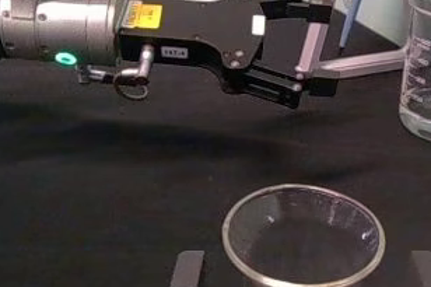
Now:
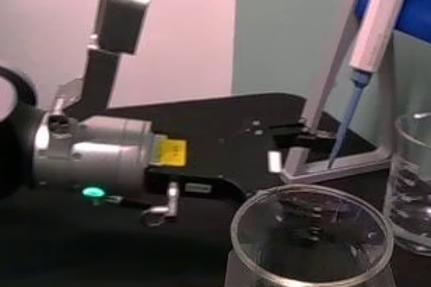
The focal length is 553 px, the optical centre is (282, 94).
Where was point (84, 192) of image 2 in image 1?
[57, 59]
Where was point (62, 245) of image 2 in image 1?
[61, 134]
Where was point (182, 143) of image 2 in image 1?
[158, 8]
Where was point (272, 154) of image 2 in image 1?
[256, 18]
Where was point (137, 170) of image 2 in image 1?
[106, 31]
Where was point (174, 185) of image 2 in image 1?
[147, 48]
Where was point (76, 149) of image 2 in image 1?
[41, 9]
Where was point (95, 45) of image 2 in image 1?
out of view
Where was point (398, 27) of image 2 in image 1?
out of view
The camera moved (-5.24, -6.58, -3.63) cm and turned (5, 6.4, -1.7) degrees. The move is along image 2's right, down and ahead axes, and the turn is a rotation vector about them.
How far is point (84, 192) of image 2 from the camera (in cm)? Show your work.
In image 1: (57, 59)
Lens distortion: small
Corrected for the turn = (57, 59) rotated by (-5, -6.4, 1.7) degrees = (-18, 99)
Disparity in x = -18 − 84 = -102 px
Pixels from centre = -18 − 282 = -300 px
Depth = (focal length × move right − pixels from centre × move ahead) / disparity = (553 × (-5.24) − (-300) × (-3.63)) / (-102) = (-2897.72 − 1089) / (-102) = -3986.72 / (-102) = 39.1 cm
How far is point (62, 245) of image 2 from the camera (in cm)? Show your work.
In image 1: (61, 134)
Lens distortion: small
Corrected for the turn = (61, 134) rotated by (-5, -6.4, 1.7) degrees = (-19, 179)
Disparity in x = -19 − 62 = -81 px
Pixels from centre = -19 − 282 = -301 px
Depth = (focal length × move right − pixels from centre × move ahead) / disparity = (553 × (-5.24) − (-301) × (-3.63)) / (-81) = (-2897.72 − 1092.63) / (-81) = -3990.35 / (-81) = 49.3 cm
